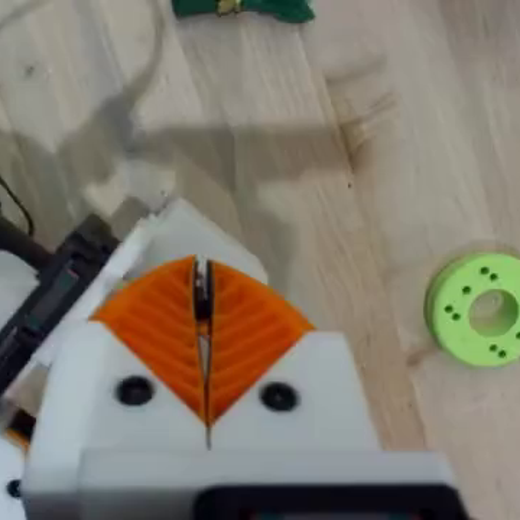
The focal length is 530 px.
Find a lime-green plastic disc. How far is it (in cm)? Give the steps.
Pixel: (488, 302)
Edge pixels: (487, 253), (487, 366)
Size in the image = 366 - 253 = 113 px
Physical size ≈ 8.9 cm
Distance = focal length × physical size / size in the image = 530 × 8.9 / 113 = 41.7 cm
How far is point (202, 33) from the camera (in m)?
0.379
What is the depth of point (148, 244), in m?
0.214
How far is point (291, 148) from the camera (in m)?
0.395
